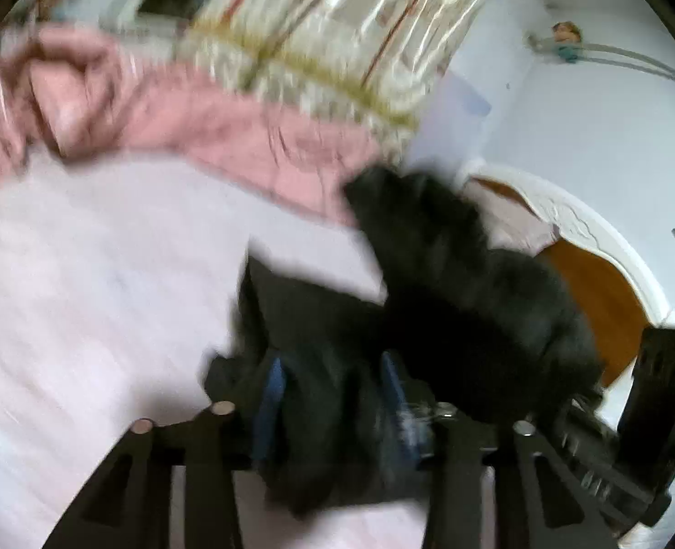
Which is further off, the spot at pixel <157, 116> or the spot at pixel <475, 458>? -> the spot at pixel <157, 116>
How much distance lies between the spot at pixel <475, 458> and the spot at pixel <257, 450>, point to point? -> 0.06m
What's the distance from my viewpoint to the spot at pixel <257, 450>? -> 0.06m
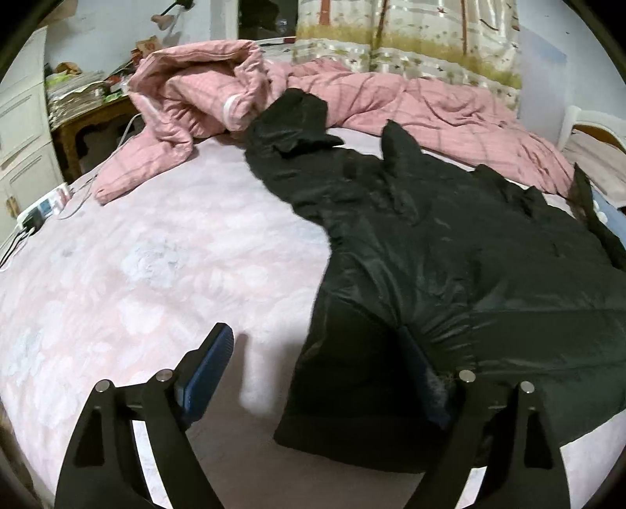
Which is further off, the spot at pixel <191, 399> or the spot at pixel <242, 228>? -> the spot at pixel <242, 228>
How much distance lies between the spot at pixel <242, 228> and the spot at pixel <392, 305>, point to point? -> 0.15m
What's the distance from my viewpoint to the spot at pixel <392, 305>? -> 0.14m
